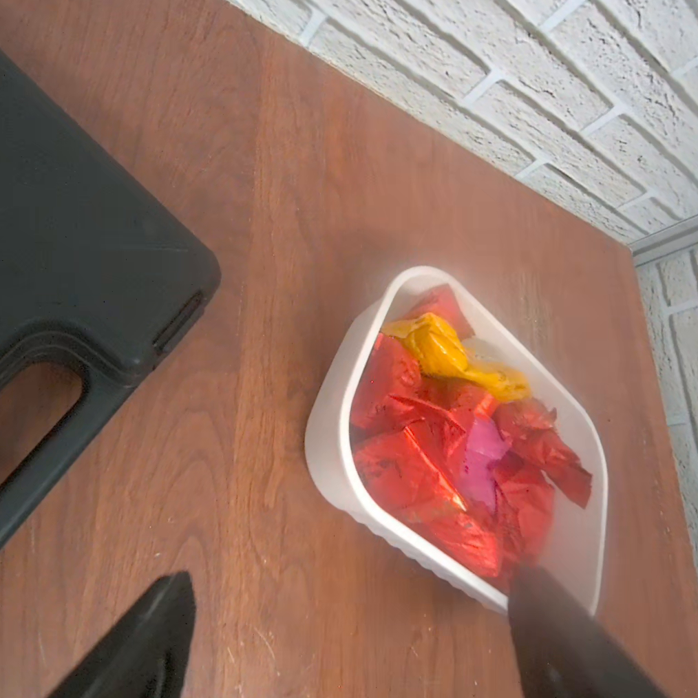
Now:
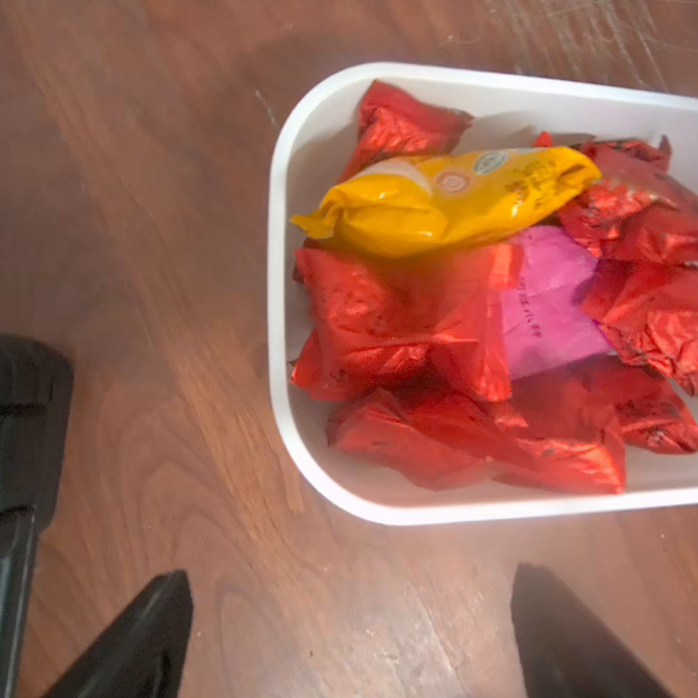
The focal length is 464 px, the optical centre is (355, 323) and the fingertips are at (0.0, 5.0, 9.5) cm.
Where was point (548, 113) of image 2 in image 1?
[510, 358]
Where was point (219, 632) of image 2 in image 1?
[173, 558]
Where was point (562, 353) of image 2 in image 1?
[473, 491]
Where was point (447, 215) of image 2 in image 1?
[468, 363]
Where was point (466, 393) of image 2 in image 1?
[439, 463]
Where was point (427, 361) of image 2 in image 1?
[428, 432]
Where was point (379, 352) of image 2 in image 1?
[410, 409]
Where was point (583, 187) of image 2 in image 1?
[522, 398]
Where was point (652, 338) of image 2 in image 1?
[517, 518]
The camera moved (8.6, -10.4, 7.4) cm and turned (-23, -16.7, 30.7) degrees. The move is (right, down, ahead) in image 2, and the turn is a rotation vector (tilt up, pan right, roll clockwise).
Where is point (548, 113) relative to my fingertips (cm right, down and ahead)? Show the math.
Same point in image 1: (510, 358)
Lens distortion: small, but non-square pixels can throw off triangulation
Estimated depth ≈ 20.8 cm
Right of the camera ≈ 8.7 cm
Down from the camera ≈ -8.9 cm
Offset = (right, down, depth) - fingertips = (8.7, -8.9, 20.8) - (0.0, 5.0, 9.5) = (8.7, -13.9, 11.3) cm
Would the fingertips close on that exact spot? no
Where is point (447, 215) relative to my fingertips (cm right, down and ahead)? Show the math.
Same point in image 1: (468, 363)
Lens distortion: small
Without the rotation = (468, 363) rotated by (23, 16.7, -30.7) degrees = (588, 51)
Parallax in y = 51 - 215 = -164 px
Pixels from centre = 51 - 323 = -272 px
Depth = (focal length × move down - pixels from centre × move ahead) / parallax = (464 × (-10.4) - (-272) × 7.4) / (-164) = (-4825.6 - (-2012.8)) / (-164) = -2812.8 / (-164) = 17.2 cm
Right of the camera ≈ 3.4 cm
Down from the camera ≈ -3.8 cm
Offset = (right, down, depth) - fingertips = (3.4, -3.8, 17.2) - (0.0, 5.0, 9.5) = (3.4, -8.8, 7.7) cm
Would the fingertips close on that exact spot? no
